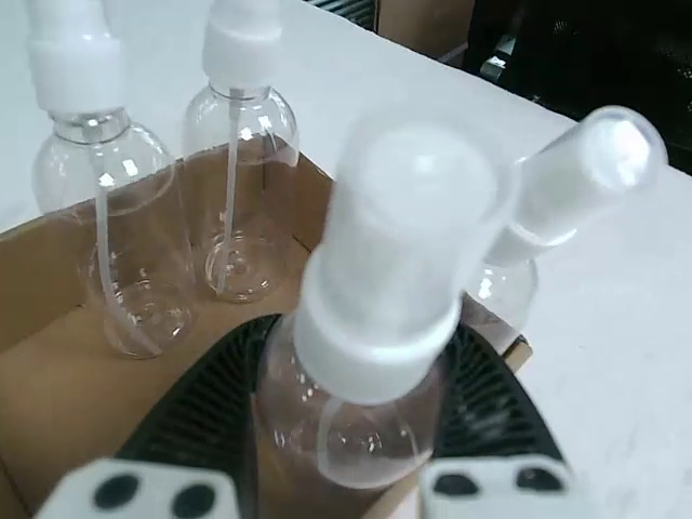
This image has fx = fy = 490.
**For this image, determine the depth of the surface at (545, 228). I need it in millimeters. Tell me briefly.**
Relative to the camera, the surface at (545, 228) sits at a depth of 126 mm.

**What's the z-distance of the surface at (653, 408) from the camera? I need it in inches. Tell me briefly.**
The range from the camera to the surface at (653, 408) is 9 in.

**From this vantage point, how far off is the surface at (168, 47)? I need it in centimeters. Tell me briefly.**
The depth of the surface at (168, 47) is 36 cm.

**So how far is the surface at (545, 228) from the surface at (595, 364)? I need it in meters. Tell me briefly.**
The distance separating the surface at (545, 228) and the surface at (595, 364) is roughly 0.14 m.

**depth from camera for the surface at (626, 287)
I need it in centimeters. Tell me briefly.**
Measured from the camera, the surface at (626, 287) is 27 cm away.

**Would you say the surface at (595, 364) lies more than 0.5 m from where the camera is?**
No.

